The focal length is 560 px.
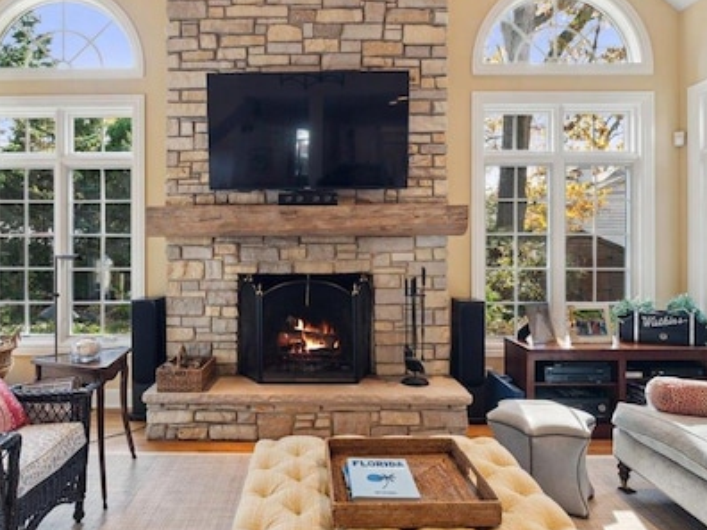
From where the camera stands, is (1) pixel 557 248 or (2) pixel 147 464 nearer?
(2) pixel 147 464

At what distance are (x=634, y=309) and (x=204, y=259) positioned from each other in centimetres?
329

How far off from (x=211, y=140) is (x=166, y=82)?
73 cm

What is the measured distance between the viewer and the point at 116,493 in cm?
311

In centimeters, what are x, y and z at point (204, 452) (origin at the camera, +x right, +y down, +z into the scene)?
(-101, 126, 378)

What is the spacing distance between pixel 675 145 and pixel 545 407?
288 centimetres

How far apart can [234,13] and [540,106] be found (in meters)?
2.63

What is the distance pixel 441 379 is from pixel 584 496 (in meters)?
1.47

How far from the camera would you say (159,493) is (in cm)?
313

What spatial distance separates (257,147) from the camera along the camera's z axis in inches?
163

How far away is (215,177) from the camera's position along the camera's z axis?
416 centimetres

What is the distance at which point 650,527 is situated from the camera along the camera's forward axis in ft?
9.54

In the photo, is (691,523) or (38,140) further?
(38,140)

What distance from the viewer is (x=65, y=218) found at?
15.4 feet

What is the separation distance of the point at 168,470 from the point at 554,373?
9.07 feet

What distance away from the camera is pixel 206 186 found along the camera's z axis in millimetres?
4268

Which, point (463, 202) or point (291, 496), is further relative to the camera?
point (463, 202)

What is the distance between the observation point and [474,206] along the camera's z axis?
4.79 metres

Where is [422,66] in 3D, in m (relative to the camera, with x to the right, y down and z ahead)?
(0.52, -1.53, 4.34)

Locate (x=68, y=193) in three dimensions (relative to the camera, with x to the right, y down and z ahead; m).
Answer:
(-2.48, -0.62, 4.70)

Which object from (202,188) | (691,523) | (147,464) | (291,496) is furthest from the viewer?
(202,188)

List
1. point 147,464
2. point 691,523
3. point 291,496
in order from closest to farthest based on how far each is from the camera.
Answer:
point 291,496
point 691,523
point 147,464

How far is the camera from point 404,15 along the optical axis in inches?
170
